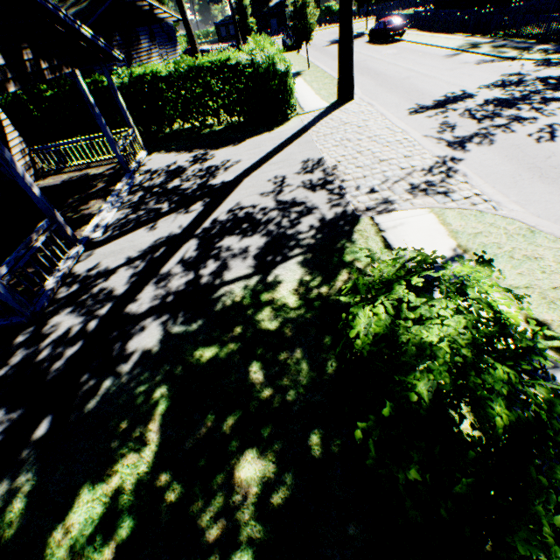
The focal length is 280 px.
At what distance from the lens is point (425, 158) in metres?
8.76

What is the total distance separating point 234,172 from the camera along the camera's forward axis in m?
10.3

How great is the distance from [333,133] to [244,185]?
16.1 feet

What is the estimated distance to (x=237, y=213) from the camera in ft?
26.8

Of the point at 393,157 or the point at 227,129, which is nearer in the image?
the point at 393,157

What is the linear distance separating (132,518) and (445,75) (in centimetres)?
2149

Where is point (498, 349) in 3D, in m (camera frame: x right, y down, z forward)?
(1.71, 0.54, 2.19)

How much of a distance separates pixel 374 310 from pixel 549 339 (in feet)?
12.2

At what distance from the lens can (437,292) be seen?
4965mm

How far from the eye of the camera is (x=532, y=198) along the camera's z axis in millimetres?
6586

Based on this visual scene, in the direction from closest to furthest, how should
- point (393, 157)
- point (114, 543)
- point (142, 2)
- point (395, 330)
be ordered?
point (395, 330)
point (114, 543)
point (393, 157)
point (142, 2)

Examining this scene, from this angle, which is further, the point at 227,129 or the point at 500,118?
the point at 227,129

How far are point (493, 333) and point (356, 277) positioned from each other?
1.11 m

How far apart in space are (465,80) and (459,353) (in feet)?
59.6

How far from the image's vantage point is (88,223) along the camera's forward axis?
892cm

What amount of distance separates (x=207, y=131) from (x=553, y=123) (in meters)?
14.1

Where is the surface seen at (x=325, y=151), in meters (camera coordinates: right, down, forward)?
(1.68, -4.77, 10.42)

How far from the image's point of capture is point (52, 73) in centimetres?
804

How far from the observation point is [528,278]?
488cm

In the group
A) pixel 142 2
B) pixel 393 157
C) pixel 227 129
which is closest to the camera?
pixel 393 157

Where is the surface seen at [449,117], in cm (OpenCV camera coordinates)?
(662, -634, 1095)

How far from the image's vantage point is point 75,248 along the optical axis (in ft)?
25.5

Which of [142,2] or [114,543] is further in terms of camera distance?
[142,2]
